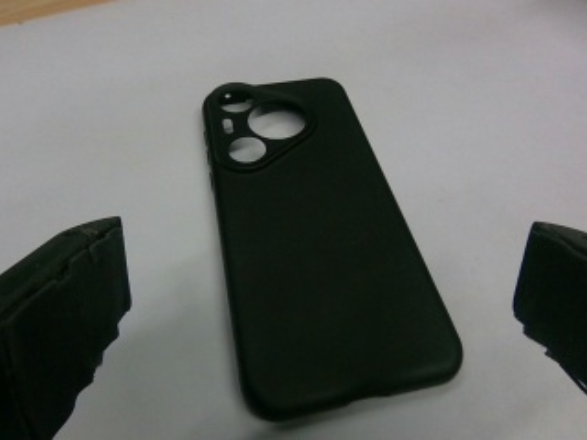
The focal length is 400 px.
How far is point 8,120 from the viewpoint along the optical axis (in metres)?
0.21

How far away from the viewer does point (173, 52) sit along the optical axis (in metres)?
0.25

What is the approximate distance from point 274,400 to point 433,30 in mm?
258

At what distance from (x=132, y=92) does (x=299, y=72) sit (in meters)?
0.10

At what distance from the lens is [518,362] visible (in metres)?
0.15

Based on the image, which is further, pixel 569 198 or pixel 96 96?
pixel 96 96

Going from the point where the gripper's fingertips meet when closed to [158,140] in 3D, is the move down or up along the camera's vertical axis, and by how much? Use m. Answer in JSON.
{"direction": "up", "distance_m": 0.049}

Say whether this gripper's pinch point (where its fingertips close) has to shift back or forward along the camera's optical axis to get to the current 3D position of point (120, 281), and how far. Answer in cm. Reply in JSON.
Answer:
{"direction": "back", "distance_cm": 3.7}

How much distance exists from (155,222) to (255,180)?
0.159ft

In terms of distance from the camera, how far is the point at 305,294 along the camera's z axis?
0.15 meters

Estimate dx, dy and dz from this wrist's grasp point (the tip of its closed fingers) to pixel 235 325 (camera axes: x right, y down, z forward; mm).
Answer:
(-28, 30, 28)

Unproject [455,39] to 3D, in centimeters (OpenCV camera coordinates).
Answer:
(10.8, -12.0, 26.7)

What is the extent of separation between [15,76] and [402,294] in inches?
9.81

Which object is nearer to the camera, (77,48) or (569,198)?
(569,198)

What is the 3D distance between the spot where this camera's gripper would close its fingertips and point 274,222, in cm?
5.4

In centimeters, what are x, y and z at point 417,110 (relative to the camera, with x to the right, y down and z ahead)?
(6.9, -6.1, 22.4)

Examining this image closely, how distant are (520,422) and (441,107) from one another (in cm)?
16.1

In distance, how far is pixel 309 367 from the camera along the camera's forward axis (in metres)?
0.13

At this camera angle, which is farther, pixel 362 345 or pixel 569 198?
pixel 569 198

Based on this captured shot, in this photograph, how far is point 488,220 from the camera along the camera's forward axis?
18.2 centimetres

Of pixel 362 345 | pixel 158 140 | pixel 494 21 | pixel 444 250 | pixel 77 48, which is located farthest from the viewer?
pixel 494 21

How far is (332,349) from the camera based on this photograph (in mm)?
136

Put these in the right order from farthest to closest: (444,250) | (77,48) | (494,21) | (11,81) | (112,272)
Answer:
(494,21) > (77,48) > (11,81) > (444,250) > (112,272)

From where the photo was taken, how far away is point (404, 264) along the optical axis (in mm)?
156

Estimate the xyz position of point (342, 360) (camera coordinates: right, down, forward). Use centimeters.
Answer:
(1.6, 4.7, 13.4)

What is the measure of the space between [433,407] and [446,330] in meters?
0.03

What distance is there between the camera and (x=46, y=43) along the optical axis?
252 mm
